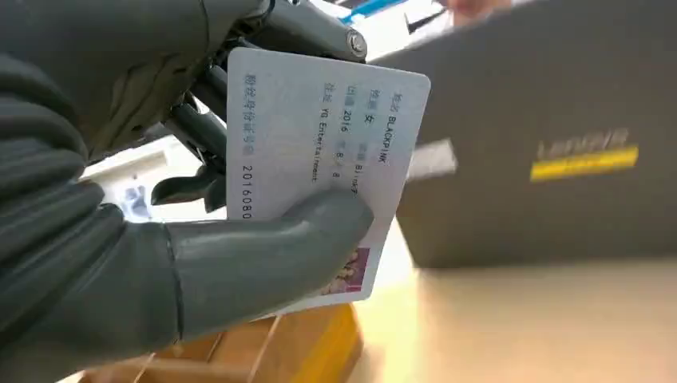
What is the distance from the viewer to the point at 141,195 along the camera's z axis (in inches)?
32.64

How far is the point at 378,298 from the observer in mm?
381

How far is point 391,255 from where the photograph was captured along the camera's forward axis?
0.468 meters
